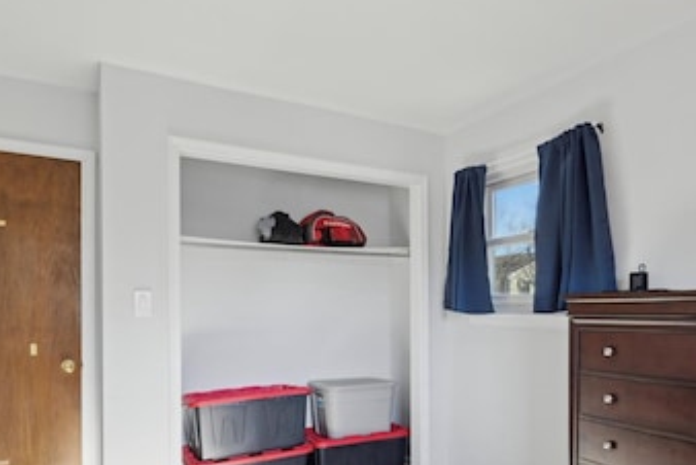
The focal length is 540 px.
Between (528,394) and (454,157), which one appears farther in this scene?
(454,157)

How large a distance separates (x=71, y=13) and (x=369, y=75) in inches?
53.3

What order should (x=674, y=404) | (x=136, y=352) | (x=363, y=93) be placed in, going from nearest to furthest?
1. (x=674, y=404)
2. (x=136, y=352)
3. (x=363, y=93)

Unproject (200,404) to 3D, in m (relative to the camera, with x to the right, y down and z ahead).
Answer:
(-0.85, 1.02, 3.09)

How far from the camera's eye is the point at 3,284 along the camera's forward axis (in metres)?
2.84

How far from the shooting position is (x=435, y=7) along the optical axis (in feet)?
7.69

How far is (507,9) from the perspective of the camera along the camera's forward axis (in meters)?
2.34

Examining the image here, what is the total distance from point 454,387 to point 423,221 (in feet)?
3.78

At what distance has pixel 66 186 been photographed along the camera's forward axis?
10.0ft

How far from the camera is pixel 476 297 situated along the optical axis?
326 cm

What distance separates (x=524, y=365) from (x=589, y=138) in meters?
1.28

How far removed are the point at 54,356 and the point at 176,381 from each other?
26.1 inches

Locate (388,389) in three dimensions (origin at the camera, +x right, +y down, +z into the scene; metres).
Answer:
(0.29, 1.12, 3.65)

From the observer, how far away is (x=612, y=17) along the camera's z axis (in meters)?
2.37

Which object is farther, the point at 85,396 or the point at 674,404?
the point at 85,396

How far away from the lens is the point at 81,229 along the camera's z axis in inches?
120

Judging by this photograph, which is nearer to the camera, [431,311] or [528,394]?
[528,394]

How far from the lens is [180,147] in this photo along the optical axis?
117 inches

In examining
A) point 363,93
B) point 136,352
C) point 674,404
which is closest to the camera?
point 674,404

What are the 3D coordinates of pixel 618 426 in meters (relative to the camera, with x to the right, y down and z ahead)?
(1.05, 0.76, 1.93)

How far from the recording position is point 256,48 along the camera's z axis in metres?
2.72

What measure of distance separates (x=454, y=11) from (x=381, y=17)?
302mm

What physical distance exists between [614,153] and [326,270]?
2181mm
